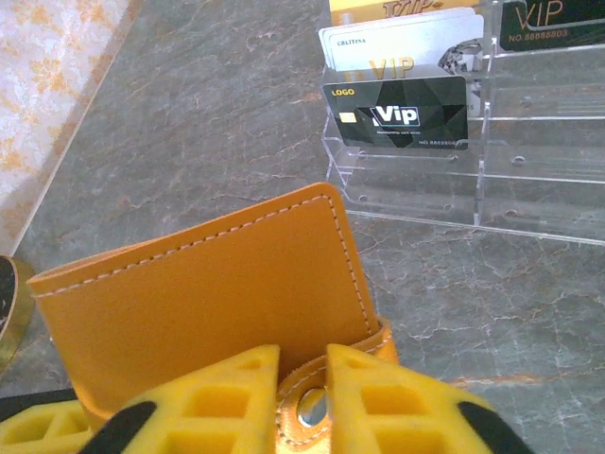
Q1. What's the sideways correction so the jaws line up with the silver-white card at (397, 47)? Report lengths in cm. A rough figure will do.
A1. Right by 5 cm.

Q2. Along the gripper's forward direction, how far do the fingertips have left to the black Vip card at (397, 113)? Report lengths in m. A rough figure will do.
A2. 0.17 m.

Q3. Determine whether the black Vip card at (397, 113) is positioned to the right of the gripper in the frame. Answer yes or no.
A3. Yes.

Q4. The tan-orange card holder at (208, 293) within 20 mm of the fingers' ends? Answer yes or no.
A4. No.

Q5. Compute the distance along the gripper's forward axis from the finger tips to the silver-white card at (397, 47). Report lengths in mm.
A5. 162 mm.

